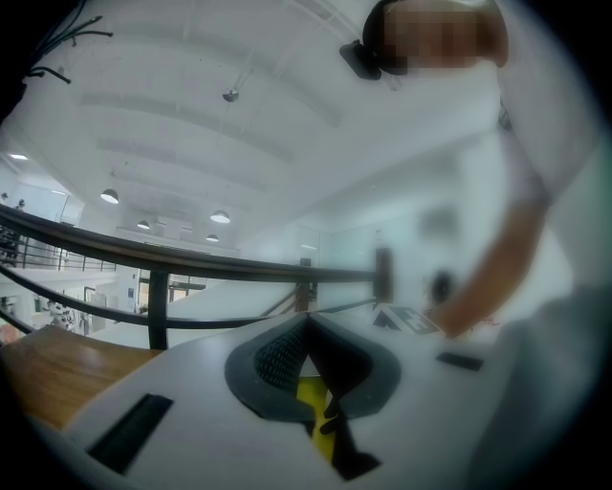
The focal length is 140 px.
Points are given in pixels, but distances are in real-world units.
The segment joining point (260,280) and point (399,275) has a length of 4.00 meters.
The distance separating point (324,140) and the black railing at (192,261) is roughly 3.62 meters.
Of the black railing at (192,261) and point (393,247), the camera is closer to the black railing at (192,261).
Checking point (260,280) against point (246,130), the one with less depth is point (260,280).
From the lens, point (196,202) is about 5.03 meters away.
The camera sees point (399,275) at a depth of 3.46 meters.
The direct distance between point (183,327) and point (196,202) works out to 6.65 meters.
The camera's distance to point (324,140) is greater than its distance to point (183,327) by 2.56 meters.
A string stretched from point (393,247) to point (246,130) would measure 4.91 meters.
